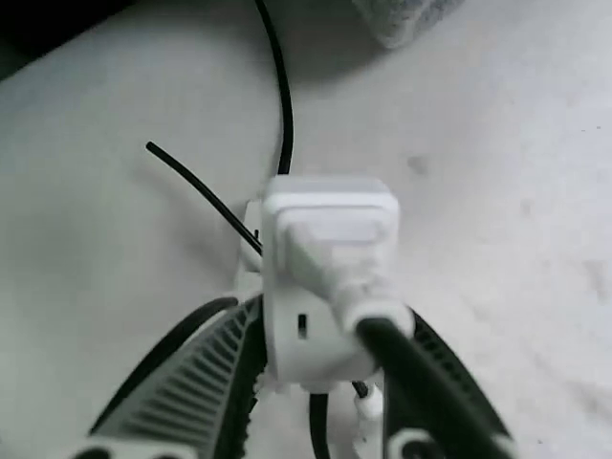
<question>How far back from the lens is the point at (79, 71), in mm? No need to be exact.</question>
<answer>Around 210 millimetres.</answer>
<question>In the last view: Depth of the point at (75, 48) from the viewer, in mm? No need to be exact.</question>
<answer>Around 212 millimetres.</answer>
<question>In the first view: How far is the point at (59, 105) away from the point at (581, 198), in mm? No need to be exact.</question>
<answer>Around 233 millimetres.</answer>
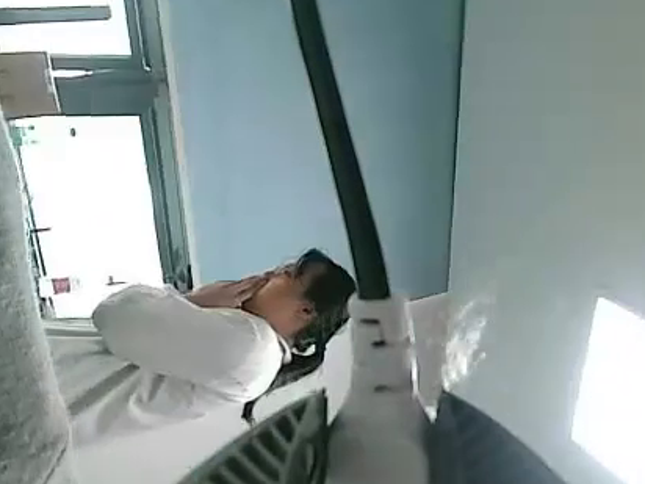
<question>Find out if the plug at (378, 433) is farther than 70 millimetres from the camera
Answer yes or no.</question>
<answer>Yes.</answer>
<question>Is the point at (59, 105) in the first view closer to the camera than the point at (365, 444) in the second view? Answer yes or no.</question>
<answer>No.</answer>
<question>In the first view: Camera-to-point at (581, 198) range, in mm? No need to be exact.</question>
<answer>Around 166 millimetres.</answer>
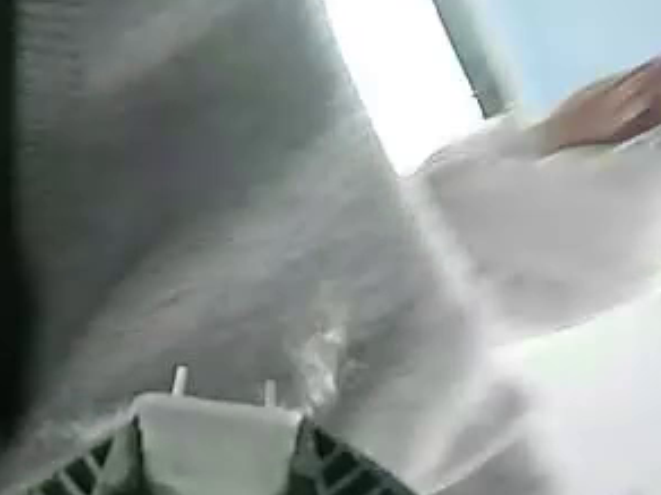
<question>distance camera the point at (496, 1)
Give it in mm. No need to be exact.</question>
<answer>Around 2343 millimetres.</answer>
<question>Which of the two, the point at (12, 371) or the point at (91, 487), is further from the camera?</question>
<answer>The point at (12, 371).</answer>
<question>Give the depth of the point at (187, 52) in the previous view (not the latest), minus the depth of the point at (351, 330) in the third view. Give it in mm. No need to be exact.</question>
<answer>1819 millimetres.</answer>
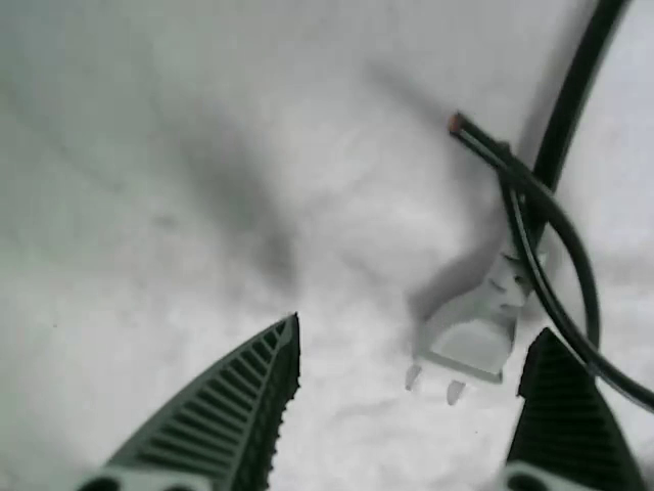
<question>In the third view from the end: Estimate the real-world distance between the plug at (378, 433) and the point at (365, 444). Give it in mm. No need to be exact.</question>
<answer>Around 3 millimetres.</answer>
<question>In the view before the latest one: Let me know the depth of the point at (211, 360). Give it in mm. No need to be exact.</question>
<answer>Around 361 millimetres.</answer>
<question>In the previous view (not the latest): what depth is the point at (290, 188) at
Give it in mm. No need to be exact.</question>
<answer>Around 363 millimetres.</answer>
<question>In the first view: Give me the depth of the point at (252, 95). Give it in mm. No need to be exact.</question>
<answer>Around 198 millimetres.</answer>
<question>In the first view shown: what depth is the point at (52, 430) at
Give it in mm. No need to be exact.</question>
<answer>Around 194 millimetres.</answer>
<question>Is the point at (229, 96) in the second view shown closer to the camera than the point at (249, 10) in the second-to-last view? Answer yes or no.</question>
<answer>No.</answer>
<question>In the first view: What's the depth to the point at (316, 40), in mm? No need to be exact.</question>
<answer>Around 188 millimetres.</answer>
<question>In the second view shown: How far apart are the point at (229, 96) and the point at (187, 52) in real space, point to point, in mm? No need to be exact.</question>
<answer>Around 192 millimetres.</answer>
